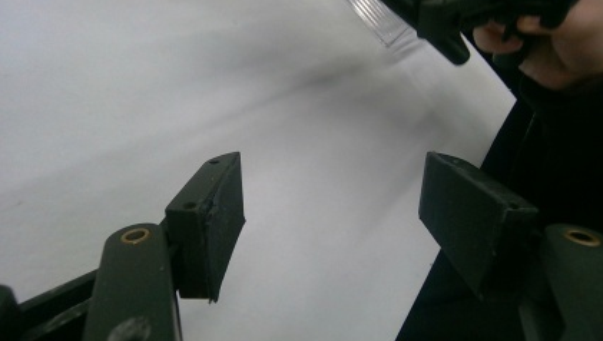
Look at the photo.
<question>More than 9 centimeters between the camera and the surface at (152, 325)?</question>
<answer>No</answer>
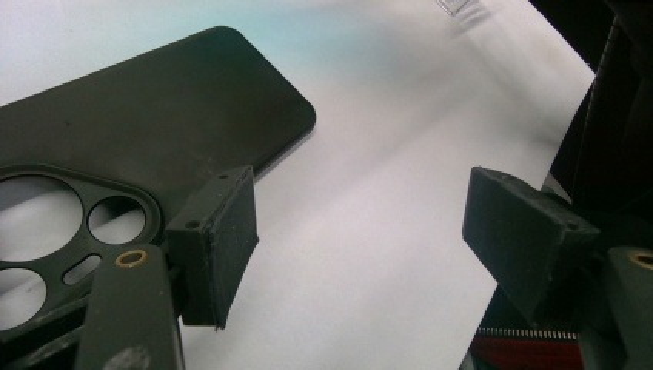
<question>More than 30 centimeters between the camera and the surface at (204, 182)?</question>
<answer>No</answer>
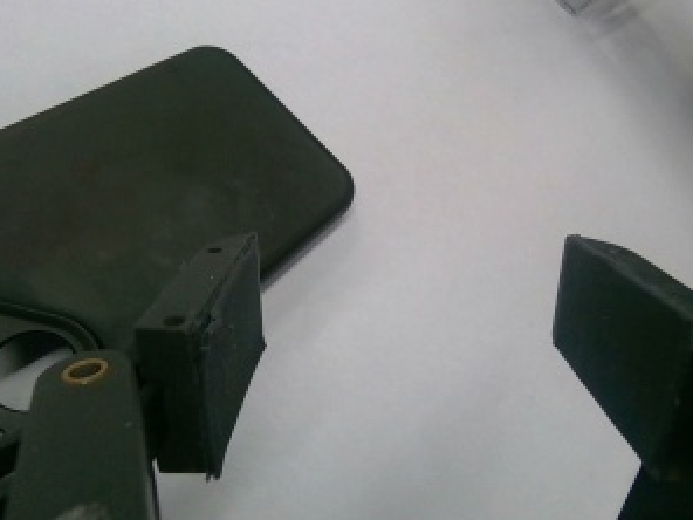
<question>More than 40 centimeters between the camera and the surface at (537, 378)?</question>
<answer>No</answer>
